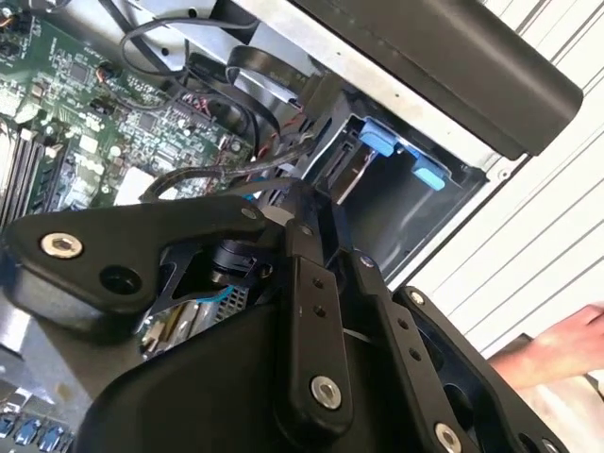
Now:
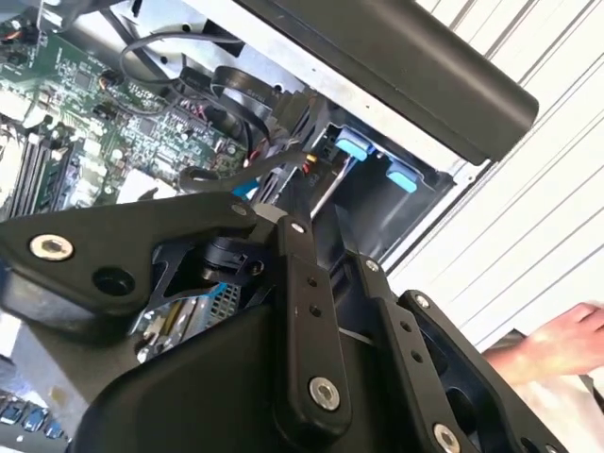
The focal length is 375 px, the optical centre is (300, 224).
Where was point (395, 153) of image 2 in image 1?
[423, 147]
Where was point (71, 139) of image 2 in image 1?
[66, 135]
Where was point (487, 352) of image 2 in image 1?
[494, 357]
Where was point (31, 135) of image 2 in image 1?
[23, 131]
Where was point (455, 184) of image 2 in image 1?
[487, 181]
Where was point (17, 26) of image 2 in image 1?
[8, 14]
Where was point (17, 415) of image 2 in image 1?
[8, 428]
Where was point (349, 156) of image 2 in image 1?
[372, 151]
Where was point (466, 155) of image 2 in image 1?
[501, 149]
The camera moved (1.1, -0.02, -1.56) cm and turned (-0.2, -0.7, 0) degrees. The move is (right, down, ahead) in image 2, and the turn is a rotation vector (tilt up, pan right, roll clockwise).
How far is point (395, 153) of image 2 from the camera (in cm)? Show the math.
Same point in image 1: (423, 147)
Lens distortion: small
Corrected for the turn = (423, 147) rotated by (0.2, 0.7, 0) degrees = (428, 145)
Disparity in x = 428 − 395 = 33 px
Pixels from centre = 428 − 300 = 128 px
Depth = (focal length × move right − pixels from centre × move ahead) / disparity = (375 × 1.1 − 128 × (-1.56)) / 33 = (412.5 − (-199.68)) / 33 = 612.18 / 33 = 18.6 cm
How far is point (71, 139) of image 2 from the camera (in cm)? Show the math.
Same point in image 1: (66, 135)
Lens distortion: small
Corrected for the turn = (66, 135) rotated by (0.2, 0.7, 0) degrees = (72, 134)
Disparity in y = 134 − 139 = -5 px, too small to triangulate
Estimated depth ≈ 33.4 cm
